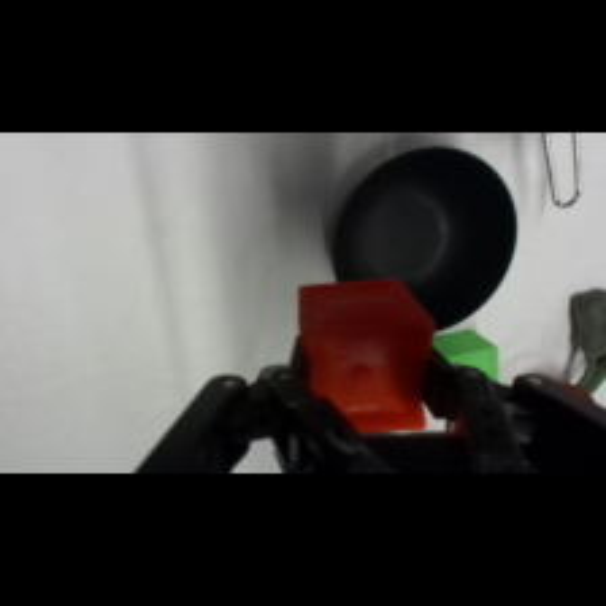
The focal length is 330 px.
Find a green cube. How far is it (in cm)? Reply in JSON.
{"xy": [466, 353], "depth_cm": 35.9}
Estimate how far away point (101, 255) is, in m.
0.347
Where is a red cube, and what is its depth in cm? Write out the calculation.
Pixel: (363, 358)
Endpoints: (307, 357), (426, 357)
Apparent size = 426 - 307 = 119 px
Actual size ≈ 4.8 cm
Distance = focal length * actual size / apparent size = 330 * 4.8 / 119 = 13.3 cm
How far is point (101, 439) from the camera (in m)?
0.416
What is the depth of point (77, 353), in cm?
37.8
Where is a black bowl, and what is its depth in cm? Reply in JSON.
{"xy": [426, 231], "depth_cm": 35.8}
